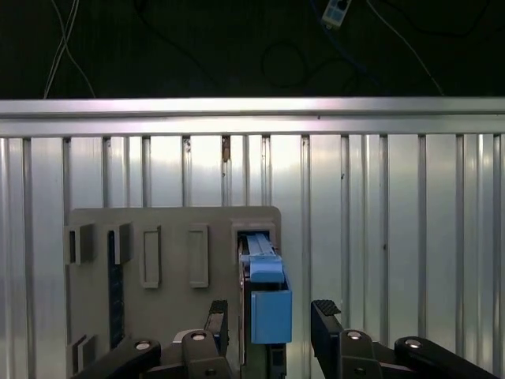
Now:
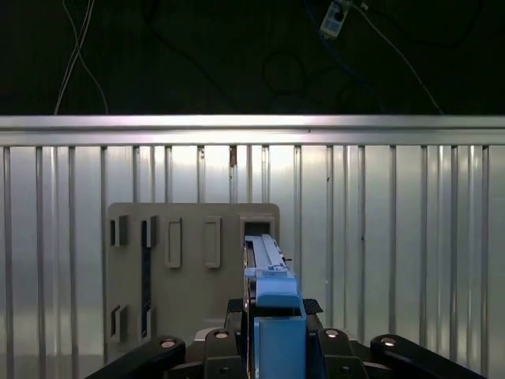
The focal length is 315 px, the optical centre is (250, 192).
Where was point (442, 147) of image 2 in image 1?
[482, 135]
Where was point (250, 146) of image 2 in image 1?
[247, 136]
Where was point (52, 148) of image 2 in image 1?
[2, 140]
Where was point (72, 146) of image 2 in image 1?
[28, 137]
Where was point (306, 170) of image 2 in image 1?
[316, 166]
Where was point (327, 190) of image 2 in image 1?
[341, 190]
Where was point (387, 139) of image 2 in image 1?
[415, 126]
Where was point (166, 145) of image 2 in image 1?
[143, 136]
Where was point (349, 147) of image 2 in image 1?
[368, 136]
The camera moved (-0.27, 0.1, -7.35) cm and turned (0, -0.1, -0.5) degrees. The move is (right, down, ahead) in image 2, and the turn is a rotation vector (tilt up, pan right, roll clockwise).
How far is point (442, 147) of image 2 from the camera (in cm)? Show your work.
Same point in image 1: (482, 135)
Lens distortion: small
With the camera's turn undone = (482, 135) rotated by (0, 0.1, 0.5) degrees = (483, 137)
Shift in x = 483 − 442 = 41 px
Pixels from centre = 483 − 250 = 233 px
Depth = (focal length × move right − pixels from centre × move ahead) / shift = (315 × (-0.27) − 233 × (-7.35)) / 41 = (-85.05 − (-1712.55)) / 41 = 1627.5 / 41 = 39.7 cm
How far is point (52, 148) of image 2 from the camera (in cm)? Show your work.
Same point in image 1: (2, 140)
Lens distortion: small
With the camera's turn undone = (2, 140) rotated by (0, 0.1, 0.5) degrees = (3, 138)
Shift in x = 3 − 52 = -49 px
Pixels from centre = 3 − 250 = -247 px
Depth = (focal length × move right − pixels from centre × move ahead) / shift = (315 × (-0.27) − (-247) × (-7.35)) / (-49) = (-85.05 − 1815.45) / (-49) = -1900.5 / (-49) = 38.8 cm
